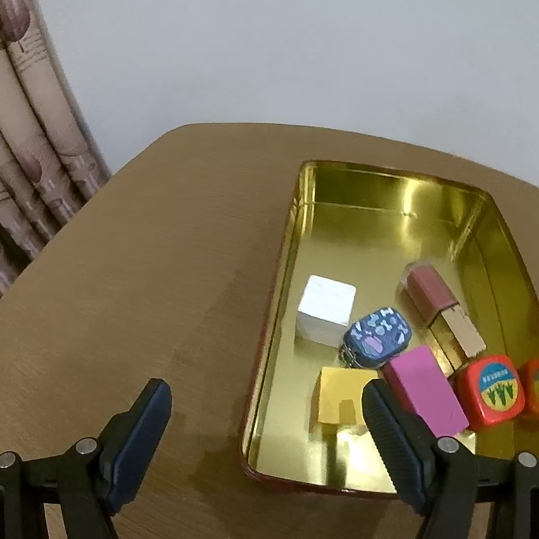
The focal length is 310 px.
the blue patterned tin grasp width	3.0 cm
the magenta block at (425, 397) depth value	15.3 cm
farther from lens, the blue patterned tin or the yellow block at (340, 402)	The blue patterned tin
